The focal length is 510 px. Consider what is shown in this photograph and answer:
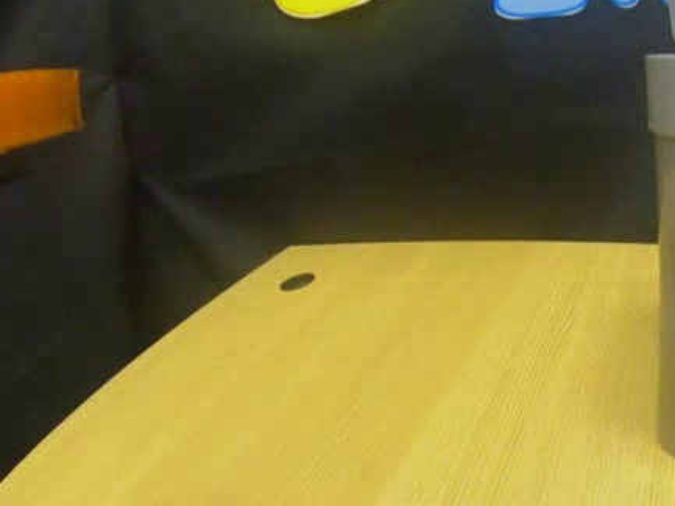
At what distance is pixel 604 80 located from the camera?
0.51 metres

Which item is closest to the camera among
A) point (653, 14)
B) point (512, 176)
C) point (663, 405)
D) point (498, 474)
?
point (663, 405)

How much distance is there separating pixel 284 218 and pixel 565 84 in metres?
0.51

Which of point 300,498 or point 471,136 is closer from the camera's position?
point 300,498

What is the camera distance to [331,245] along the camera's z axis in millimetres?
853

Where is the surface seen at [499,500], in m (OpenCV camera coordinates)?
(0.093, 0.179, 0.268)

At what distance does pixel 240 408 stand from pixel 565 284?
0.38m

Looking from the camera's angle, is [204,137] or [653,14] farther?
[204,137]

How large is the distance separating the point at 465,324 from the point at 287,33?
1.916ft

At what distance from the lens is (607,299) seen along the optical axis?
45.3 centimetres

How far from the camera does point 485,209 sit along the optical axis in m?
0.68

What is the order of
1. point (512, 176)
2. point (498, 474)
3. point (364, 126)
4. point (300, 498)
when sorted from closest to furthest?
point (498, 474) < point (300, 498) < point (512, 176) < point (364, 126)

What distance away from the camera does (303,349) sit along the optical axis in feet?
1.76

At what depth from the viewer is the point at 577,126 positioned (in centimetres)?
55.6

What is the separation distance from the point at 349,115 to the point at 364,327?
37.0cm

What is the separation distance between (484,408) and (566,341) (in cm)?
11.7

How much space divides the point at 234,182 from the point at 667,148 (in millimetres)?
786

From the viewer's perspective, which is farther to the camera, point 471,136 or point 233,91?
point 233,91

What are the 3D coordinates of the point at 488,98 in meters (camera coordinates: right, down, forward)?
(0.174, -0.233, 0.606)

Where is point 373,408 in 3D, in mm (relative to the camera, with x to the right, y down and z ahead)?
(26, 146, 403)

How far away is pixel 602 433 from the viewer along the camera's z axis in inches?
11.34

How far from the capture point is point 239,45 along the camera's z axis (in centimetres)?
77.3

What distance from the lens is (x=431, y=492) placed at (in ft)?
0.97
